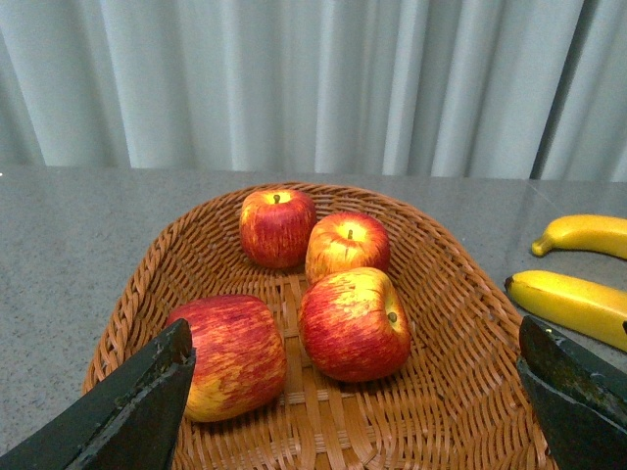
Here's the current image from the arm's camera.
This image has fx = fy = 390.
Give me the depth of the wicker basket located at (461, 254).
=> about 0.290 meters
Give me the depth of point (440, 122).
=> about 0.609 meters
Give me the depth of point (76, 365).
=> about 0.274 meters
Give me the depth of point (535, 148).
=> about 0.603 meters
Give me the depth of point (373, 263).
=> about 0.287 meters
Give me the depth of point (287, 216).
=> about 0.318 meters
